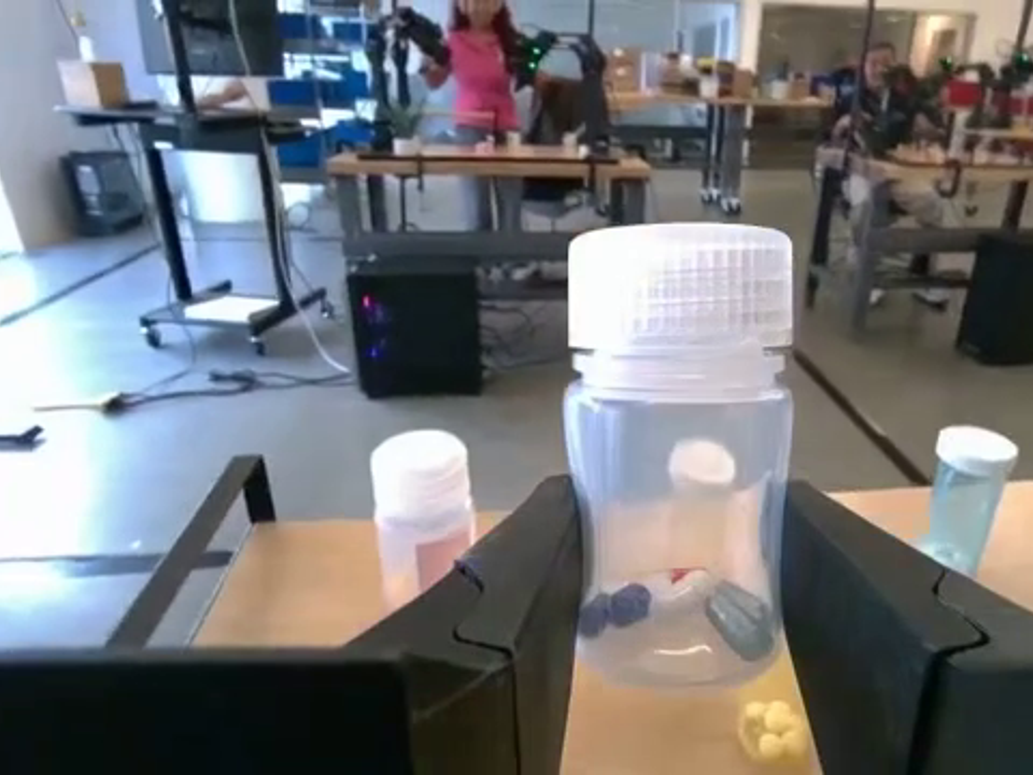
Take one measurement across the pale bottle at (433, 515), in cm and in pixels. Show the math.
True size ≈ 3.3 cm
Edges: (375, 523), (474, 511)
Size in the image = √((474 − 375)² + (523 − 511)²) = 100 px
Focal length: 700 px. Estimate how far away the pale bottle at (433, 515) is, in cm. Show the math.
Distance from the camera = focal length × true size / size in the image = 700 × 3.3 / 100 = 23.1 cm
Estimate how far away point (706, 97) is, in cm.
517.3
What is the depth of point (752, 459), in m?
0.09
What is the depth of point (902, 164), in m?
3.04
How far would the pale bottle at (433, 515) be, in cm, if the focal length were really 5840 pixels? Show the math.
Distance from the camera = focal length × true size / size in the image = 5840 × 3.3 / 100 = 192.7 cm
